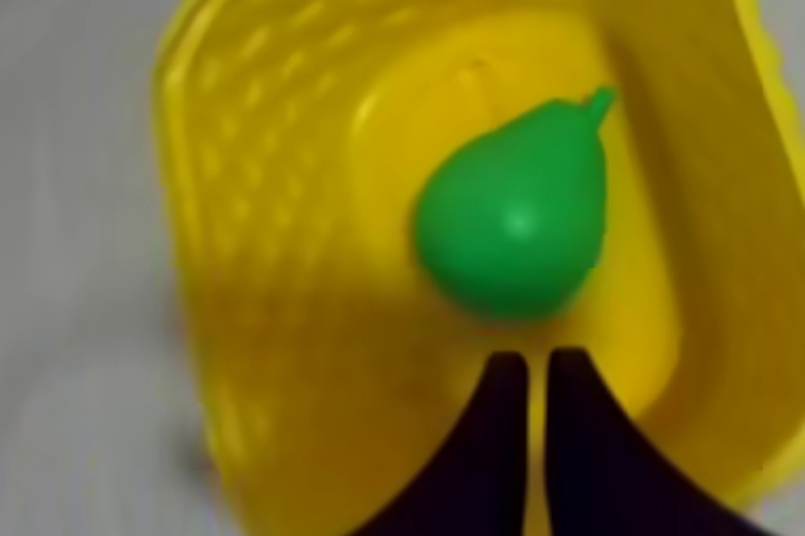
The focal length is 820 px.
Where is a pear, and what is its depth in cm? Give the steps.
Pixel: (514, 207)
Endpoints: (503, 320), (515, 116)
Apparent size = sqrt((515 - 503)^2 + (320 - 116)^2) = 204 px
Real size ≈ 7.7 cm
Distance = focal length * real size / apparent size = 820 * 7.7 / 204 = 31.0 cm
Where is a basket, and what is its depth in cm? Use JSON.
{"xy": [305, 112], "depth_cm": 33.4}
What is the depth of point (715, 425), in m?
0.261
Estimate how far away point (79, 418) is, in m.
0.367
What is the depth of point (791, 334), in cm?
23.2
